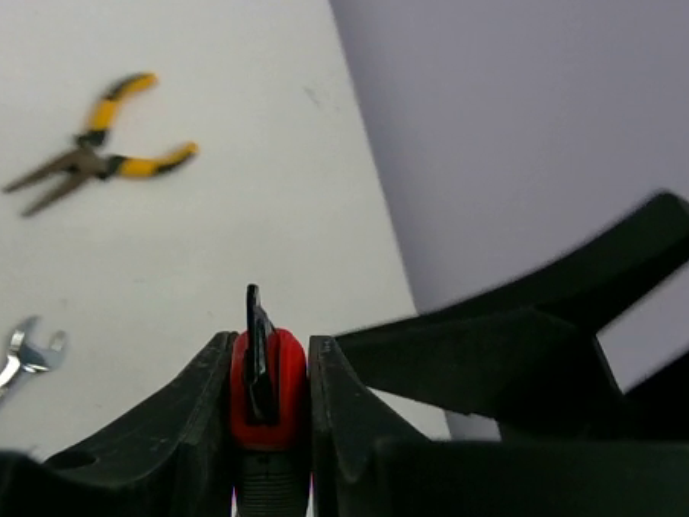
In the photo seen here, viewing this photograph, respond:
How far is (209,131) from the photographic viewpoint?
1.676 ft

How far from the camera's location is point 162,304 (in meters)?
0.42

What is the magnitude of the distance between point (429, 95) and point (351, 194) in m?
0.18

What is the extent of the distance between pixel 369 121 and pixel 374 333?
0.65 m

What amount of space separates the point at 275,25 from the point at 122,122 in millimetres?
270

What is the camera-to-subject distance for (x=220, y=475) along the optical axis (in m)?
0.09

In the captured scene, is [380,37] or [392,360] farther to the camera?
[380,37]

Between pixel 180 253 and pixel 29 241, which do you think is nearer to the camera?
pixel 29 241

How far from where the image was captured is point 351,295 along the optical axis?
630mm

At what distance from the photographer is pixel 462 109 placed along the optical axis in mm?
742

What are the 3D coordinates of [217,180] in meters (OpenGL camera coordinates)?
(-0.109, 0.066, -0.505)

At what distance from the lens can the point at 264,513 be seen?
0.373 ft

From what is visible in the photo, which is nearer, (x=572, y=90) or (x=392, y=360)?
(x=392, y=360)

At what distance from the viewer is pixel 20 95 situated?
37.2 centimetres

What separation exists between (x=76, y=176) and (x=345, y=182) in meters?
0.34

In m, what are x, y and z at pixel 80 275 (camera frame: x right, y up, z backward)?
(-0.172, -0.011, -0.374)

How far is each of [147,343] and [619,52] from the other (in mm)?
563

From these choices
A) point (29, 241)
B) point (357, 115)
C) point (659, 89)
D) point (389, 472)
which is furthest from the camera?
point (357, 115)

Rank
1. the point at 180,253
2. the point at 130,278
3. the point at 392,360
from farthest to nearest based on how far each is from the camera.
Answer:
1. the point at 180,253
2. the point at 130,278
3. the point at 392,360

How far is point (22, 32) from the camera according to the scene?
1.258 feet

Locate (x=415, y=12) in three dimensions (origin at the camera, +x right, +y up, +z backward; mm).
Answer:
(87, 306, -762)

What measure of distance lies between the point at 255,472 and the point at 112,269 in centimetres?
32.0

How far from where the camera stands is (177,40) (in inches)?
19.99
